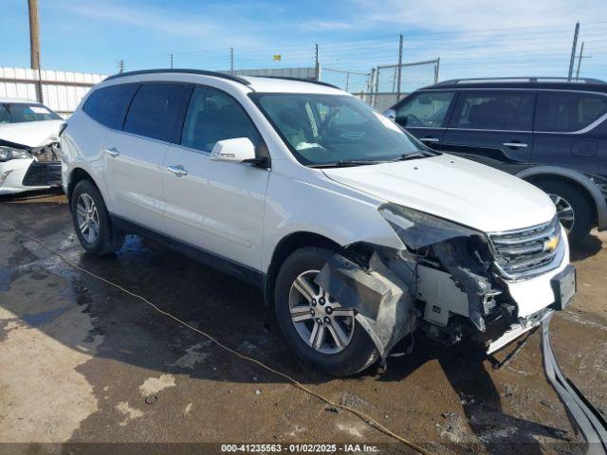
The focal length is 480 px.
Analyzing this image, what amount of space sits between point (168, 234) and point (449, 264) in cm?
255

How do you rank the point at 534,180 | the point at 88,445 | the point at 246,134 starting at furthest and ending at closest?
the point at 534,180
the point at 246,134
the point at 88,445

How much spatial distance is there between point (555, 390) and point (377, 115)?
2685 mm

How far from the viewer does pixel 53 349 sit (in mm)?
3395

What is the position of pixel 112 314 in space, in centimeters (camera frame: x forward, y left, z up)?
(395, 156, -71)

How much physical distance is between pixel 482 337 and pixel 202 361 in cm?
182

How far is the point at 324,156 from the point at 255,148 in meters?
0.50

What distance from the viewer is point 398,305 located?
2.71 metres

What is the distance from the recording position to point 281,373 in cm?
319

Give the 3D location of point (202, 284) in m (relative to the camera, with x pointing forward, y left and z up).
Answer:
(4.61, 0.96, -0.55)

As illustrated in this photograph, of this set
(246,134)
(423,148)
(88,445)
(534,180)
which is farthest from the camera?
(534,180)

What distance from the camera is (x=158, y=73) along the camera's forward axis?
14.8 feet

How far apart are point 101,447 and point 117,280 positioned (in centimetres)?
241

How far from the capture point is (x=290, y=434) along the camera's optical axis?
2.63m

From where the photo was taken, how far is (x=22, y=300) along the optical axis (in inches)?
164

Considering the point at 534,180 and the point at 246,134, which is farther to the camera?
the point at 534,180

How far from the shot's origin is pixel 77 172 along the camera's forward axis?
5.28 m

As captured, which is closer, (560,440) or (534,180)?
(560,440)

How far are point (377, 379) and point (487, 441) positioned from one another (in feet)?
2.50

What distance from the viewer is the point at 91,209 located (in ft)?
17.0

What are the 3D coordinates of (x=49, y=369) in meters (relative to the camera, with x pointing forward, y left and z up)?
(3.16, 1.66, -0.93)

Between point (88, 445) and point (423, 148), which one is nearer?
point (88, 445)

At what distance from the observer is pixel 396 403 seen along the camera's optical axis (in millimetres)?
2932
